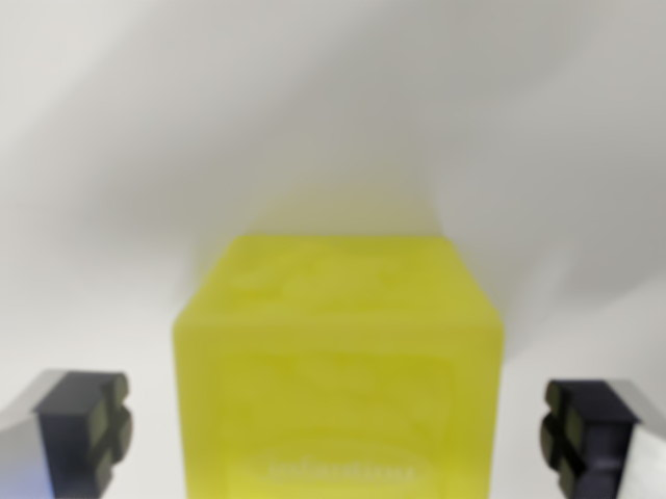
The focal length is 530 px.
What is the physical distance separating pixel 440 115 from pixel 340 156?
26 millimetres

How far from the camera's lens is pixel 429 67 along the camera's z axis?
0.124 meters

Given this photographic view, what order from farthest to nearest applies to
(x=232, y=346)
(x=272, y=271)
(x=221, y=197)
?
(x=221, y=197) > (x=272, y=271) > (x=232, y=346)

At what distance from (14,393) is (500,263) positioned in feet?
0.460

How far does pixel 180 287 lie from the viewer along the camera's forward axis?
141 mm

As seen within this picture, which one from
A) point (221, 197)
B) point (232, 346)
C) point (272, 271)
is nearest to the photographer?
point (232, 346)

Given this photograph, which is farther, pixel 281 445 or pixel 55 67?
pixel 55 67

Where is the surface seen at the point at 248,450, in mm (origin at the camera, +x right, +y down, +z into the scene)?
(-16, 34, 91)

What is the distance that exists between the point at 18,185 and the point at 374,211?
3.54 inches

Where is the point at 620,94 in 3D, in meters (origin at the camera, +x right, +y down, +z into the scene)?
(0.066, -0.037, 0.125)

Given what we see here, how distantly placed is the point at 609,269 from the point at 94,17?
14.0 centimetres

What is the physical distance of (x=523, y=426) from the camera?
15.1cm

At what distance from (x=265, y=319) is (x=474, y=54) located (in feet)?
0.262

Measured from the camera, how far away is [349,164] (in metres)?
0.131

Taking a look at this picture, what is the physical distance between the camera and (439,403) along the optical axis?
90 mm

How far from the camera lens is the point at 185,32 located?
12.3cm

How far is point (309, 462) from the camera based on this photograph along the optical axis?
0.300ft

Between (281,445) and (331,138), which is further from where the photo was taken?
(331,138)

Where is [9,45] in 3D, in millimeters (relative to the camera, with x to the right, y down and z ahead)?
(-78, -48, 124)

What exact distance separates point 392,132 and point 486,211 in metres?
0.031

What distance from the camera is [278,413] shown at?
9.0cm

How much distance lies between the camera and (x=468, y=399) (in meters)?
0.090

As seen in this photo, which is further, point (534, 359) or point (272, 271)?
point (534, 359)
